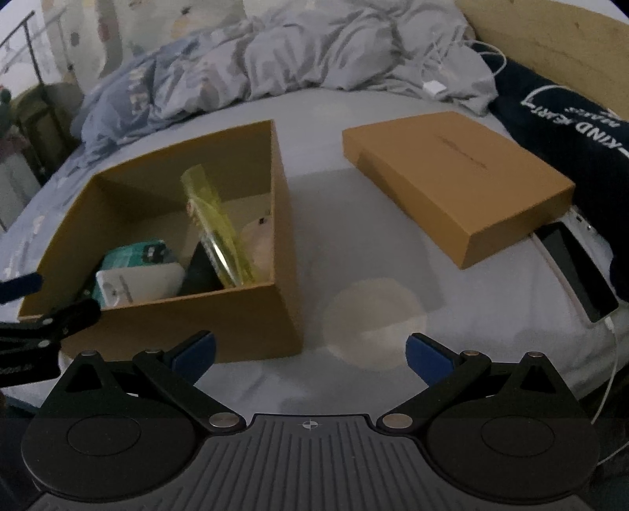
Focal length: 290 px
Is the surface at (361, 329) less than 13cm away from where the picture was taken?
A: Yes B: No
B
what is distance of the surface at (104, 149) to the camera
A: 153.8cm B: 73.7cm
B
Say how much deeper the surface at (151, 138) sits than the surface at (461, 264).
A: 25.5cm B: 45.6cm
B
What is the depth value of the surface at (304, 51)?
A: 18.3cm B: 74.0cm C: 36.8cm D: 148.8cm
B
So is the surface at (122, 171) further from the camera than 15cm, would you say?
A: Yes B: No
A
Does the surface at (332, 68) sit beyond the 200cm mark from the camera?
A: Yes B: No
B
